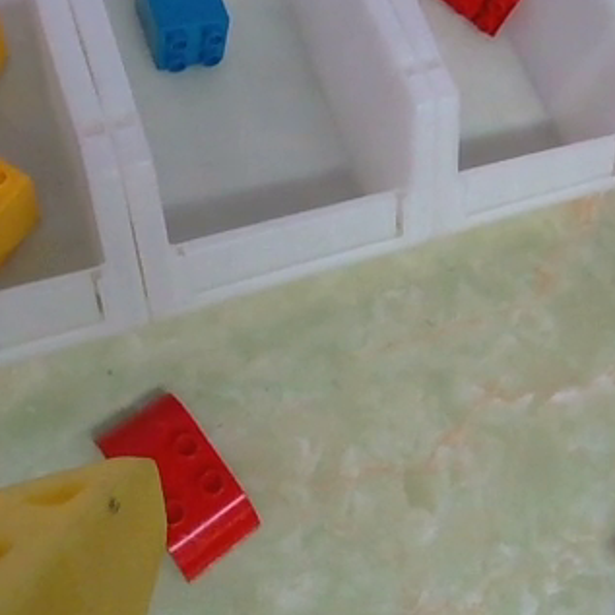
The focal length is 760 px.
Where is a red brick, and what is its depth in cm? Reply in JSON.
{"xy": [179, 480], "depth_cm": 27.2}
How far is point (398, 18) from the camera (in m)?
0.314
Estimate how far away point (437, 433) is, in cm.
32.9
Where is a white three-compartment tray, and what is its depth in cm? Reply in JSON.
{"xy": [293, 237], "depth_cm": 30.0}
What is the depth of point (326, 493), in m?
0.304
